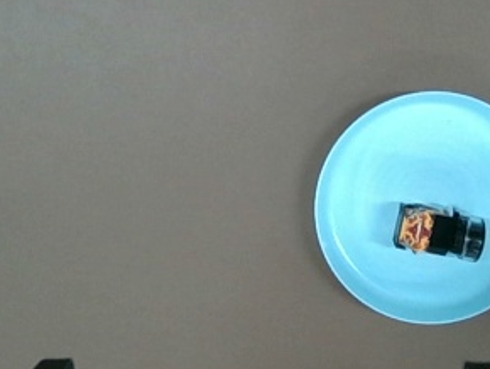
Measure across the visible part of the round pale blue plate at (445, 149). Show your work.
True size ≈ 18.4 cm
Edge pixels: (432, 92), (432, 322)
Apparent size = 322 − 92 = 230 px
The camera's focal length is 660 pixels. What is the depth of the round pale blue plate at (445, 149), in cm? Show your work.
Distance from the camera = focal length × true size ÷ apparent size = 660 × 18.4 ÷ 230 = 52.8 cm
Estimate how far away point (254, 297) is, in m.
0.542
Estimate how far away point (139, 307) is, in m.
0.543
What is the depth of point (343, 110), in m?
0.528
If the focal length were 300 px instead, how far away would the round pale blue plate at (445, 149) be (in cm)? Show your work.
Distance from the camera = focal length × true size ÷ apparent size = 300 × 18.4 ÷ 230 = 24.0 cm
